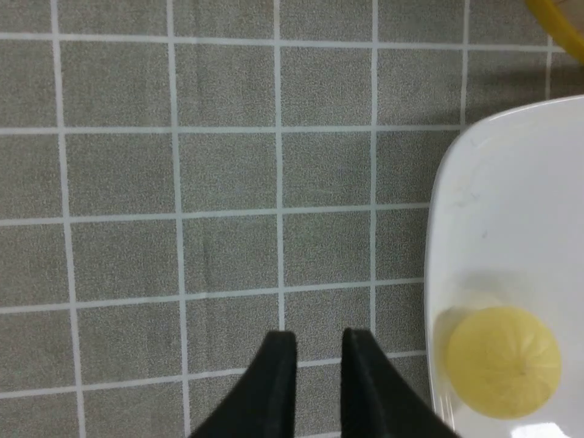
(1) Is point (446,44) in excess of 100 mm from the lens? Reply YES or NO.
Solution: YES
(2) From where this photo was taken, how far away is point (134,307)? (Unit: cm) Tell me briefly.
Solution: Seen from the camera, point (134,307) lies at a depth of 25.9 cm.
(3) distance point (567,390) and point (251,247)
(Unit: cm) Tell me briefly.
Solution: The estimated distance from point (251,247) to point (567,390) is 19.3 cm.
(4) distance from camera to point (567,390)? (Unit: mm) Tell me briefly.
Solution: From where the picture was taken, point (567,390) is about 302 mm away.
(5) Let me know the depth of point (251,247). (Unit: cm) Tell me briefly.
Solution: The estimated depth of point (251,247) from the camera is 26.7 cm.
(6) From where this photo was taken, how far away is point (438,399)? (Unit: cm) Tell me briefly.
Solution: Seen from the camera, point (438,399) lies at a depth of 27.2 cm.
